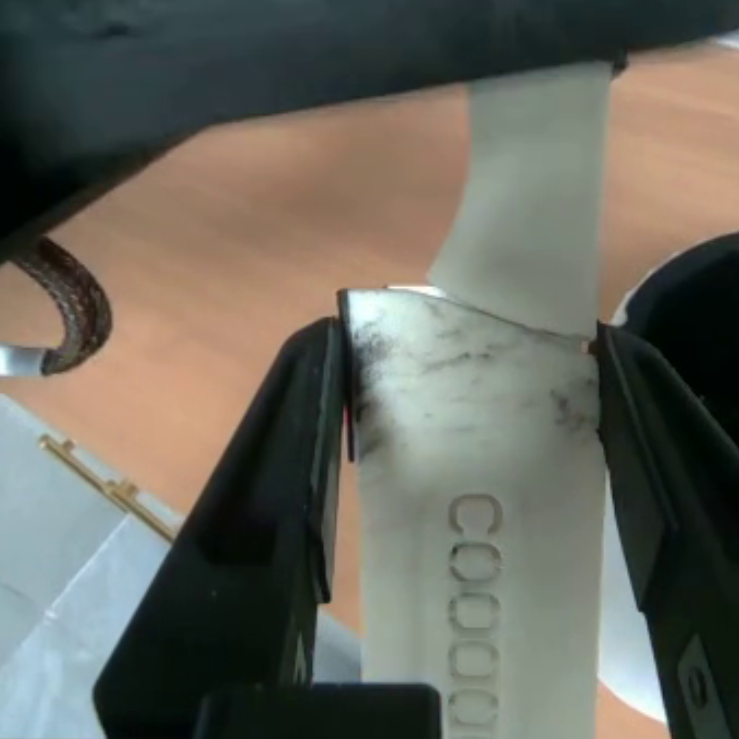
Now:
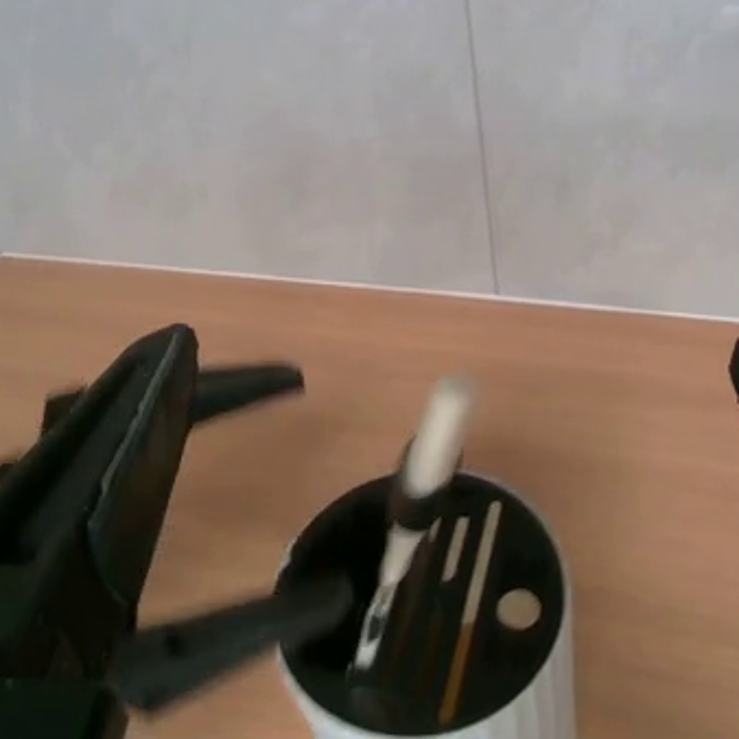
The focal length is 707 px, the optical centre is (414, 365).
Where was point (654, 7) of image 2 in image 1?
out of view
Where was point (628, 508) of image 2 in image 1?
out of view
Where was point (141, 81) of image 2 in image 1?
out of view
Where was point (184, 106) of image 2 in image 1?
out of view
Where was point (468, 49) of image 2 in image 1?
out of view
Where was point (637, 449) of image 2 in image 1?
out of view
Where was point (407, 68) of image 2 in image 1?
out of view
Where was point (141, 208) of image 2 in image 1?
out of view
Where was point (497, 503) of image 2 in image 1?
out of view
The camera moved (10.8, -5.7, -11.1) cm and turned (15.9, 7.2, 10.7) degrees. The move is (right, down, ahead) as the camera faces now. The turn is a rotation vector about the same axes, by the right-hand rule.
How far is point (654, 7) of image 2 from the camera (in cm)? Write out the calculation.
Match in image 1: out of view, so can't triangulate
Depth by eye ≈ 55.0 cm
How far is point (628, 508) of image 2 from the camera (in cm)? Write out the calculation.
Match in image 1: out of view, so can't triangulate
Depth by eye ≈ 60.7 cm
